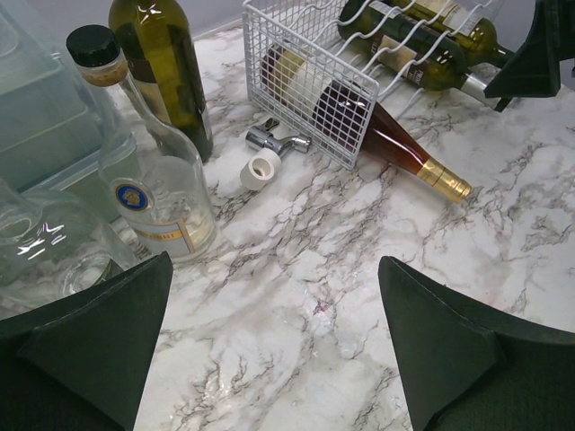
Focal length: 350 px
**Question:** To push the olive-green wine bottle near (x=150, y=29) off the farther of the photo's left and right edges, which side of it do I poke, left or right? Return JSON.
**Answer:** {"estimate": "left"}

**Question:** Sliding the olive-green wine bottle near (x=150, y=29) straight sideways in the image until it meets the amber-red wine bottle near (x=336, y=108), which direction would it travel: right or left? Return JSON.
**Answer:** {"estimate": "right"}

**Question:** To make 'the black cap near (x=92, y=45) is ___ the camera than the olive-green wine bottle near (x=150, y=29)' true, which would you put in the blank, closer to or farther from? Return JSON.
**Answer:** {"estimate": "closer to"}

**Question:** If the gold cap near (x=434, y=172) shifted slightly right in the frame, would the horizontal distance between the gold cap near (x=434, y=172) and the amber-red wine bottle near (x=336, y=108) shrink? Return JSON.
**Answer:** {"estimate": "no"}

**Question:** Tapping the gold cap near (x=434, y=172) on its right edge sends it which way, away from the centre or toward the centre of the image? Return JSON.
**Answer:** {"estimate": "toward the centre"}

